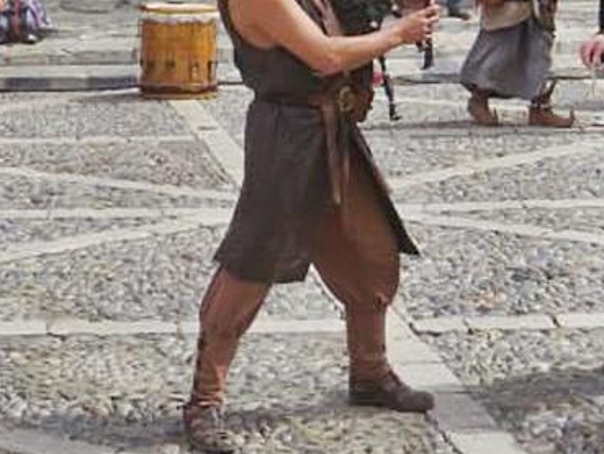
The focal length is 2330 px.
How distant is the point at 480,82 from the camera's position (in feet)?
41.4

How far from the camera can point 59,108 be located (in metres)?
13.9

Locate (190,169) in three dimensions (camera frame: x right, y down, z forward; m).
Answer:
(-0.54, -0.28, 11.26)

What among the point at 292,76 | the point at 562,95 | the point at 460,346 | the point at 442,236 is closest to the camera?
the point at 292,76

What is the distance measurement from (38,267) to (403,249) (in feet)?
8.05

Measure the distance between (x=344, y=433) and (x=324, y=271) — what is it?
0.48 m

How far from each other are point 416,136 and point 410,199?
207 centimetres

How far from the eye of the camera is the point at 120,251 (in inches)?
358

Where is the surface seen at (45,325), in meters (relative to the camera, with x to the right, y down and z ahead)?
(-0.86, 0.33, 7.82)

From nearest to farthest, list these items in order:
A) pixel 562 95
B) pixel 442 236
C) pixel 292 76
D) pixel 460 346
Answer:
1. pixel 292 76
2. pixel 460 346
3. pixel 442 236
4. pixel 562 95

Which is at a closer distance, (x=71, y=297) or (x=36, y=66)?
(x=71, y=297)

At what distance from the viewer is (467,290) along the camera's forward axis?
8.39 meters

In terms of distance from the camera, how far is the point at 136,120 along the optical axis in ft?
43.4

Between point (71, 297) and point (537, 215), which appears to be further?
point (537, 215)

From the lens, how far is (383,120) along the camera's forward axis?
13135mm

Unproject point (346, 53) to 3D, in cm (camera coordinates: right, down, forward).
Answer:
(12, -46, 623)

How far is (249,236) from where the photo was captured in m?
6.41

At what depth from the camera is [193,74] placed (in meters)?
14.2

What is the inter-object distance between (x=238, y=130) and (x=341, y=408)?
6.09 meters

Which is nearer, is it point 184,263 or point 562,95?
point 184,263

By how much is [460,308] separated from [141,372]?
1.39m

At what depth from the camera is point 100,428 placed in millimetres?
6574

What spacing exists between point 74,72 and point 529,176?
17.4ft
